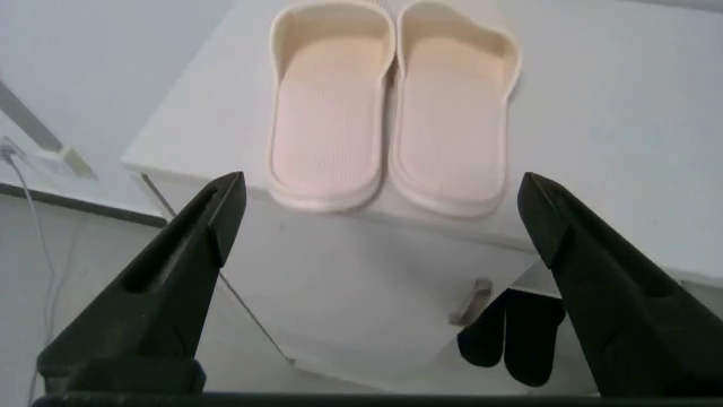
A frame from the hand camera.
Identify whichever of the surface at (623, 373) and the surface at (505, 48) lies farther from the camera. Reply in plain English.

Between the surface at (505, 48) and the surface at (623, 373), the one that lies farther from the camera is the surface at (505, 48).

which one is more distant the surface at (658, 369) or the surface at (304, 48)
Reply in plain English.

Given the surface at (658, 369) and the surface at (304, 48), the farther one from the lens is the surface at (304, 48).

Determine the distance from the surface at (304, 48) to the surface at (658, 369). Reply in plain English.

The surface at (304, 48) and the surface at (658, 369) sit about 12.0 inches from each other.

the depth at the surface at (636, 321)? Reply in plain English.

In this image, the depth of the surface at (636, 321) is roughly 2.9 inches.

